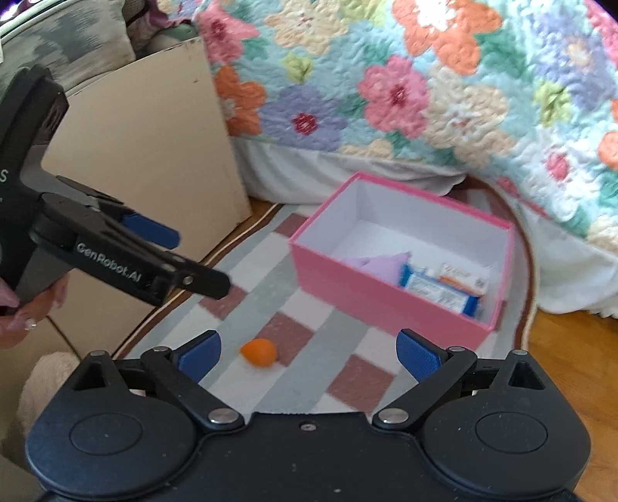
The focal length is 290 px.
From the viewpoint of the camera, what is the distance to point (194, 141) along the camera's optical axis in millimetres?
422

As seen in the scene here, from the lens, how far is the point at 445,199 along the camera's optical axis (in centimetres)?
41.2

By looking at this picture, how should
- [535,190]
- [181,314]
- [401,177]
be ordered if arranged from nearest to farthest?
1. [535,190]
2. [181,314]
3. [401,177]

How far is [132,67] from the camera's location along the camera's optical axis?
26.8 cm

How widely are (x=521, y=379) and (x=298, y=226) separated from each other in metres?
0.527

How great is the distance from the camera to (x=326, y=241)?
479 mm

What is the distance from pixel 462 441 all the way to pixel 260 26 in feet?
2.019

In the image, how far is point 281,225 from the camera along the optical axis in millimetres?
580

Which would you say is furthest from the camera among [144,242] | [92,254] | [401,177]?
[401,177]

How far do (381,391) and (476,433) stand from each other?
33.4 centimetres

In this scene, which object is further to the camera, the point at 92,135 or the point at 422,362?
the point at 92,135

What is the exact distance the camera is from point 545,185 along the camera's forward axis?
11.51 inches

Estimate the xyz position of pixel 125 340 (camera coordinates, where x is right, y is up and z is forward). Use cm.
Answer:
(-33.1, -13.1, 43.3)

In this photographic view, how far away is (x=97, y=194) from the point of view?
0.184m

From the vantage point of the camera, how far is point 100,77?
0.255m

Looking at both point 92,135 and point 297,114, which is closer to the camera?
point 92,135

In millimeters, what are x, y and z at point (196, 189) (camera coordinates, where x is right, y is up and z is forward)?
(-198, 137, 468)

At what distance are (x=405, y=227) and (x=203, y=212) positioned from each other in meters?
0.375

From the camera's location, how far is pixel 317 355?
39.1 cm

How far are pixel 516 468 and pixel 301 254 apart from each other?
1.198 ft

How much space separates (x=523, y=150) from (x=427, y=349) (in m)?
0.366

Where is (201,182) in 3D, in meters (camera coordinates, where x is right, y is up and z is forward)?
(-0.191, 0.152, 0.470)

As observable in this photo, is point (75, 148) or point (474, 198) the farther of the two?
point (474, 198)
